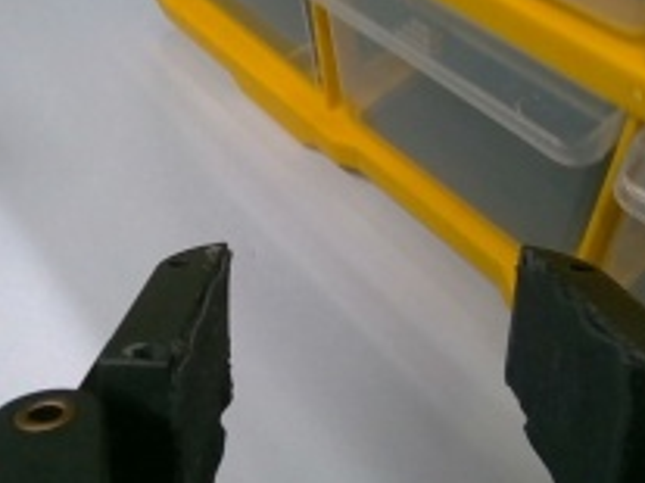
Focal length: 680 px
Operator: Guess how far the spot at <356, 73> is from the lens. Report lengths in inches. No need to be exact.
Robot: 10
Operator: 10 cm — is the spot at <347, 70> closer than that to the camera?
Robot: no
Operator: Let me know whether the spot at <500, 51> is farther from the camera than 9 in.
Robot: no
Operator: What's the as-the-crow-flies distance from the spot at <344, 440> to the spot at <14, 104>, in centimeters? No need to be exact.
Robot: 25
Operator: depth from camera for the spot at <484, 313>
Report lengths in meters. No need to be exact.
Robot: 0.25
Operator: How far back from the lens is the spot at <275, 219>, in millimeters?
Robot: 281
